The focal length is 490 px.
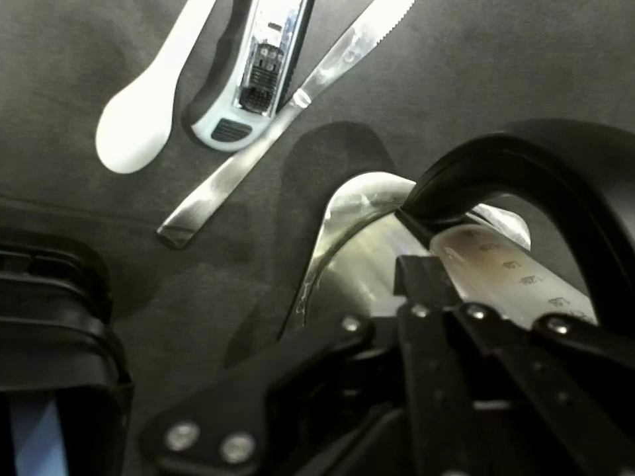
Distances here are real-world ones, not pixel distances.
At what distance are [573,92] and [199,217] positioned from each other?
0.860ft

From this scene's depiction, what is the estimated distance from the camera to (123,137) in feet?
0.85

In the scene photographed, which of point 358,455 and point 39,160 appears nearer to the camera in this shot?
point 358,455

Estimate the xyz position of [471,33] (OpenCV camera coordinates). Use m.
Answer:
(0.094, -0.125, 0.292)

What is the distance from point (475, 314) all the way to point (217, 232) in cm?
20.1

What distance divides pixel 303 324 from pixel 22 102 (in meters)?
0.20

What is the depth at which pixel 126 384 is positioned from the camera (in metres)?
0.17

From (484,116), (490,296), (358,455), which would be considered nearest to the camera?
(358,455)

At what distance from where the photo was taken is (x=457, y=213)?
244mm

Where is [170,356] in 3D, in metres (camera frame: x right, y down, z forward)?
(-0.095, 0.077, 0.319)

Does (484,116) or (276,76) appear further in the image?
(484,116)

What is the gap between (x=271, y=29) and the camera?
241 mm

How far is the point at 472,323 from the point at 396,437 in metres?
0.04

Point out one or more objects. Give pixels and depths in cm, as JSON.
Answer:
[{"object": "table knife", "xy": [301, 99], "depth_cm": 27.8}, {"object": "white spoon", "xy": [139, 129], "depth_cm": 25.9}, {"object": "black dish rack", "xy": [10, 344], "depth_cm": 14.9}, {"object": "pale blue strip", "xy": [40, 433], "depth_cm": 17.9}, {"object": "counter", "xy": [30, 72], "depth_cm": 24.1}, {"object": "electric kettle", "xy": [506, 275], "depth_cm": 20.5}]

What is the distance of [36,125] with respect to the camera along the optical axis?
0.25 meters

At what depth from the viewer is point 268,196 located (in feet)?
0.97

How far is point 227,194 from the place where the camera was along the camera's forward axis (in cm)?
28.9

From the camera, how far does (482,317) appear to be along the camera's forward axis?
123mm
